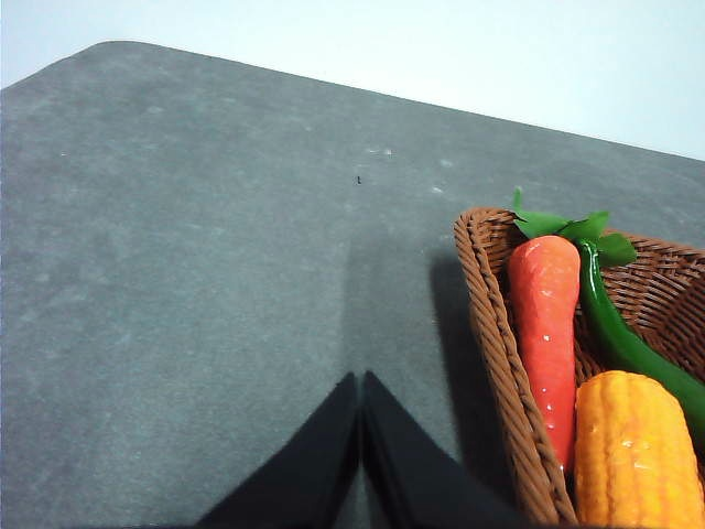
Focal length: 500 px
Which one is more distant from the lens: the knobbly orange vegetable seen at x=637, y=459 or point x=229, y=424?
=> point x=229, y=424
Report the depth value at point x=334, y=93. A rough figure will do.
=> about 677 mm
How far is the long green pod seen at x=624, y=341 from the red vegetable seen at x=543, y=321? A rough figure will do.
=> about 62 mm
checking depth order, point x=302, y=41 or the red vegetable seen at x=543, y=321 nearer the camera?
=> the red vegetable seen at x=543, y=321
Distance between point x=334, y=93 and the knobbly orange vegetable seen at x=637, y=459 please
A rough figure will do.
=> about 591 mm
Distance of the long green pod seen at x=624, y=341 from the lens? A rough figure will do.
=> about 294 mm
